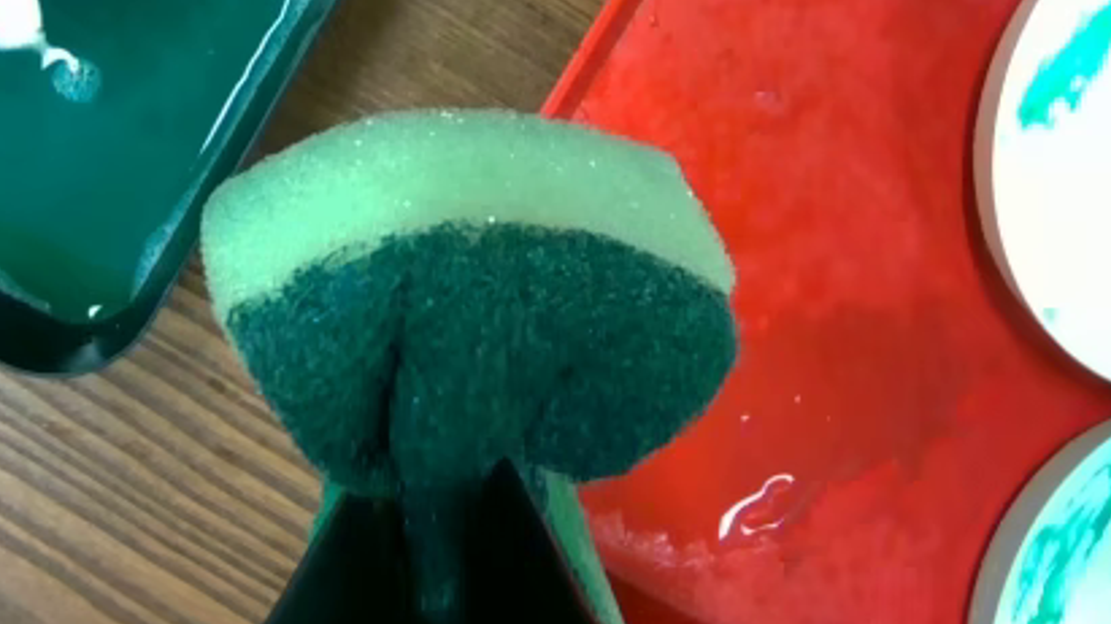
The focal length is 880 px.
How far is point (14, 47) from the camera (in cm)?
24.4
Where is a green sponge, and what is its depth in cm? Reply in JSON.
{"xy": [466, 257], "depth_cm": 7.5}
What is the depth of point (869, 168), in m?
0.300
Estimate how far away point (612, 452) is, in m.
0.092
